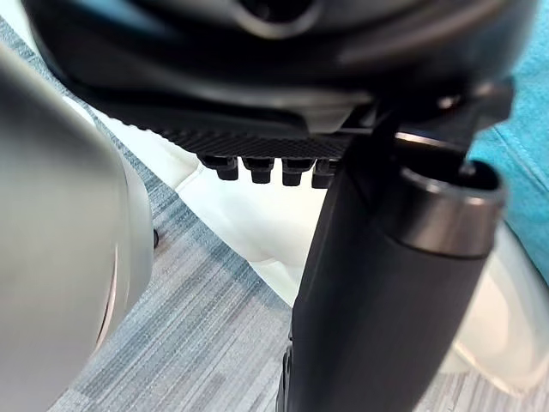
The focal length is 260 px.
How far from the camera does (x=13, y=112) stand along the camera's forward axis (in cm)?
14.2

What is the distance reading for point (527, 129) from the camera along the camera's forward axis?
21.0 cm

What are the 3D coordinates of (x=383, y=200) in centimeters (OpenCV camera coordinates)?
(1.8, -0.3, 4.6)

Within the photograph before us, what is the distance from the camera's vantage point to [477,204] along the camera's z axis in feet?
0.135

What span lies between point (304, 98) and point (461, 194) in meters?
0.032

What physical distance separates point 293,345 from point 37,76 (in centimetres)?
26.0

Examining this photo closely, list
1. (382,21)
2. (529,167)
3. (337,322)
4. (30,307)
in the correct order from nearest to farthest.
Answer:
1. (382,21)
2. (337,322)
3. (30,307)
4. (529,167)

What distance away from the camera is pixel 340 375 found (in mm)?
61

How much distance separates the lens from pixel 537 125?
205 mm

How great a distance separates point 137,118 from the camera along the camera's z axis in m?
0.056

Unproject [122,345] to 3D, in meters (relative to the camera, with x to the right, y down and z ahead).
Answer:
(-0.356, 0.274, 0.556)

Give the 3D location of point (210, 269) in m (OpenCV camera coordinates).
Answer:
(-0.191, 0.128, 0.651)

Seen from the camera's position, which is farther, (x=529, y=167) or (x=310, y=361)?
(x=529, y=167)

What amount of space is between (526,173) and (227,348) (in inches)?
25.87

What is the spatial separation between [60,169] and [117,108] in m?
0.160

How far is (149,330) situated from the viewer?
0.581m

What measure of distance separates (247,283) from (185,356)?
21.7cm

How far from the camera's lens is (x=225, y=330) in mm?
644

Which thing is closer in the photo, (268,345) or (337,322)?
(337,322)

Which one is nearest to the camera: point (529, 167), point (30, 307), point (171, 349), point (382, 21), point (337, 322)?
point (382, 21)

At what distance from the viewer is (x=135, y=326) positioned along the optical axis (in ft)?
1.869

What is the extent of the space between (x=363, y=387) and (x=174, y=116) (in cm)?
7.5

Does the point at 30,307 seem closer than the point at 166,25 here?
No
